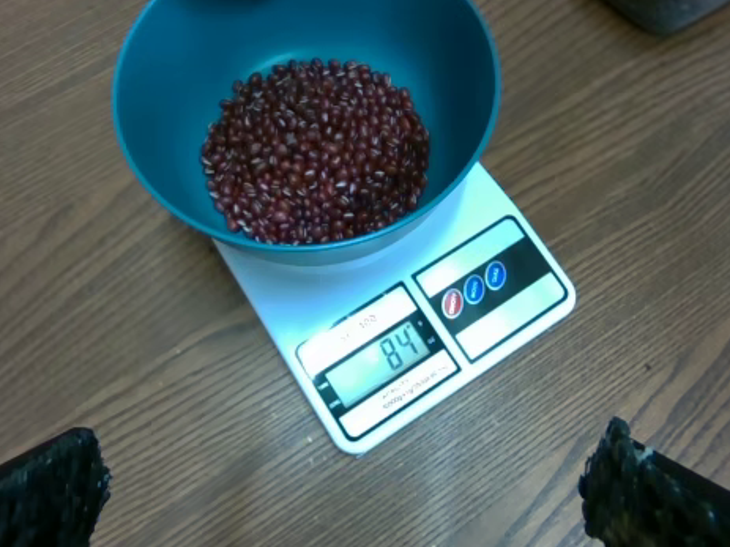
I'm wondering how far the surface at 112,341 is from the surface at 301,306. (in centimetres) Don't use digits.
=> Eleven centimetres.
camera to the surface at 382,19 distance pls
(in centimetres) Don't use digits.
=> Twenty-seven centimetres.
How far are the surface at 382,19 and the surface at 221,37 from each other? (in centimetres) Don't use digits.
=> Nine centimetres.
how far away is the surface at 301,306 from the camera in this shot
(in centimetres) Don't use digits.
=> Twenty-seven centimetres.
Tell me which of the surface at 393,446 and the surface at 535,93 is more distant from the lens.
=> The surface at 535,93.
What's the depth to the surface at 112,341? (in centimetres) Don't use digits.
=> Twenty-eight centimetres.
Estimate depth: the surface at 221,37. (in centimetres) Don't use digits.
=> Twenty-seven centimetres.
Estimate the distance that separates the surface at 535,93 and the surface at 393,446. (in centimetres) Don't use digits.
=> Twenty-four centimetres.
